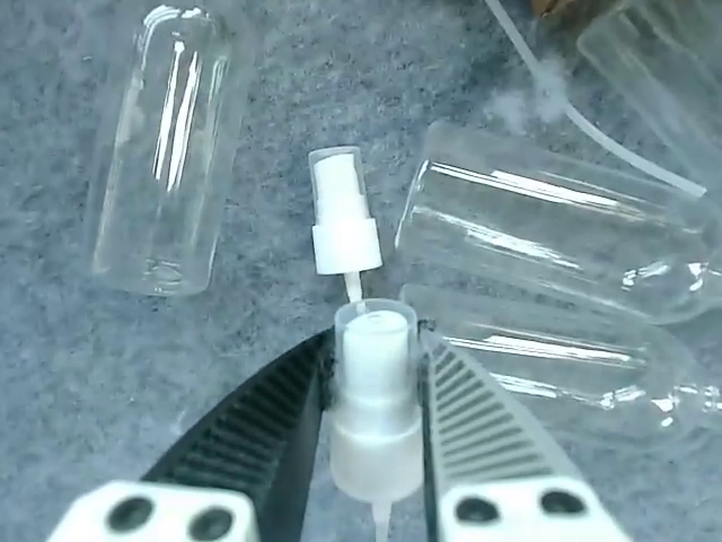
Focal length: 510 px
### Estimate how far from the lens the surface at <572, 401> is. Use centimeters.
18.3 cm

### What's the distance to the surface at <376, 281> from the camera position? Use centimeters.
18.5 cm

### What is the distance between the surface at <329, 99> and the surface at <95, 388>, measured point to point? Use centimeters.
14.1 cm

